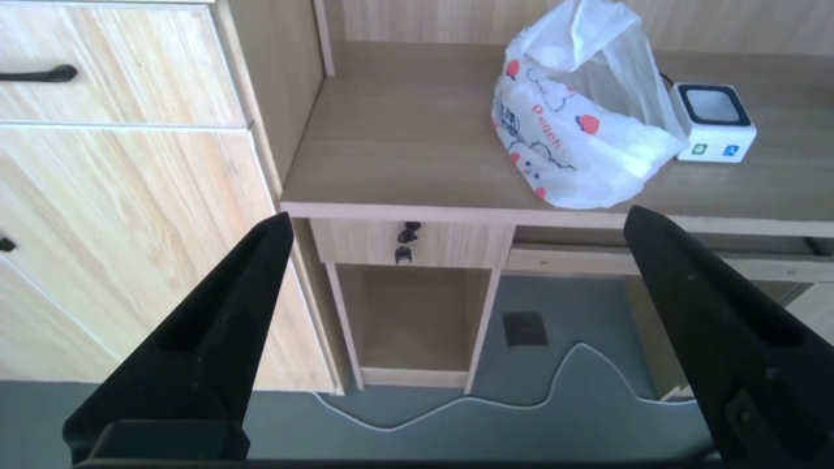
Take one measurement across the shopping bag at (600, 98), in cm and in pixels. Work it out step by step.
Physical span ≈ 23.0 cm
Edges: (505, 145), (657, 70)
Apparent span = √((657 - 505)² + (145 - 70)²) = 169 px
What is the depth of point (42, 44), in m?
0.388
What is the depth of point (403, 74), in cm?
70.8
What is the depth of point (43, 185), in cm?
51.3
